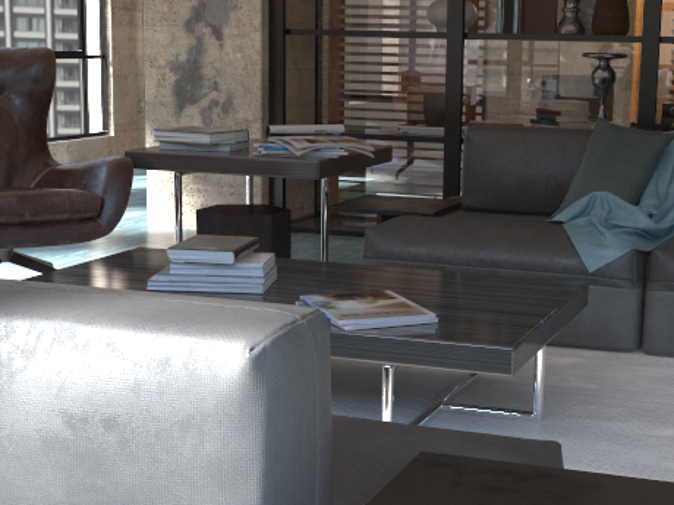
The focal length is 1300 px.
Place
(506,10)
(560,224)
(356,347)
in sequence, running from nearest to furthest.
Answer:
(356,347)
(560,224)
(506,10)

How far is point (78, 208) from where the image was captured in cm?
478

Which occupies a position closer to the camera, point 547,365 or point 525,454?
point 525,454

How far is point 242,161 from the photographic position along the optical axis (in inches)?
190

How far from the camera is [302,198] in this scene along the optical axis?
23.7ft

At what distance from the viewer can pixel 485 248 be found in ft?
14.4

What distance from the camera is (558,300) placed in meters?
3.50

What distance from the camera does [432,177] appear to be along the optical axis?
23.3 ft

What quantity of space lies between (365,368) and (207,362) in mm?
2534

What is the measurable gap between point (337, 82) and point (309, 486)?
19.0ft

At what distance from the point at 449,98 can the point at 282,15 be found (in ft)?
3.19

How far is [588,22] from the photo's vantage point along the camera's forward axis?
658cm

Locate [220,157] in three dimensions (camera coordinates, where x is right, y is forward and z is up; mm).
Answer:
(-428, 4864, 351)

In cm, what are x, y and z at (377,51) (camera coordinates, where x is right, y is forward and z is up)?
(22, 712, 109)

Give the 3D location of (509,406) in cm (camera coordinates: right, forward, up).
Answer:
(48, 358, -43)

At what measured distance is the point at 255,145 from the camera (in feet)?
15.9

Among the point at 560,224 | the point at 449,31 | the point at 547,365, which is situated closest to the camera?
the point at 547,365

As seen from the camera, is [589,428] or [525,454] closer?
[525,454]

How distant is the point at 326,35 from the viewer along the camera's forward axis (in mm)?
7218

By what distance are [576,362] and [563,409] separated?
59 cm

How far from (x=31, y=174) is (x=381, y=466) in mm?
3685

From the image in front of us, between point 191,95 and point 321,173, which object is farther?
point 191,95

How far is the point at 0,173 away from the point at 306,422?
13.1ft
